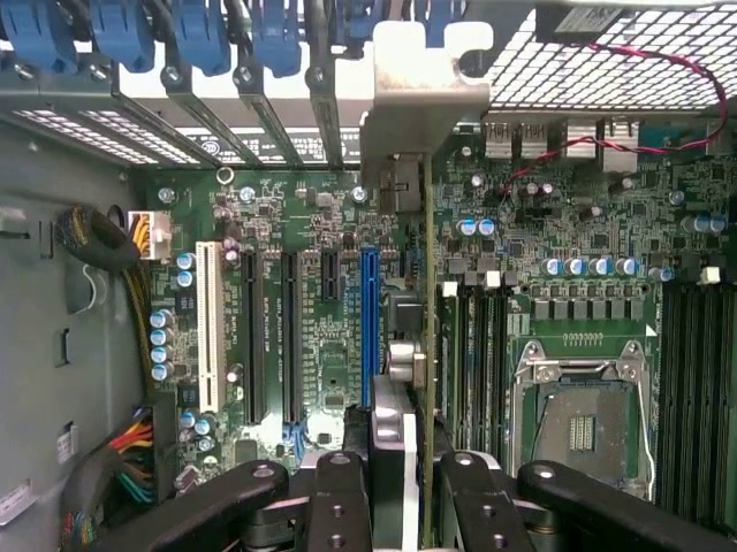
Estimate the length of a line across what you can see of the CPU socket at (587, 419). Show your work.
Physical span: about 7.4 cm
Edge pixels: (510, 419), (648, 419)
Span in pixels = 648 - 510 = 138 px
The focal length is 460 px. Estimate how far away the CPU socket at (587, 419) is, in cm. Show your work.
Distance from the camera = focal length * physical span / span in pixels = 460 * 7.4 / 138 = 24.7 cm
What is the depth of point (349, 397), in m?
0.241
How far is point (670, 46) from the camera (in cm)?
12.9
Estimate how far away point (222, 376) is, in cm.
23.4
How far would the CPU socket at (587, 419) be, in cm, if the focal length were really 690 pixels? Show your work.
Distance from the camera = focal length * physical span / span in pixels = 690 * 7.4 / 138 = 37.0 cm
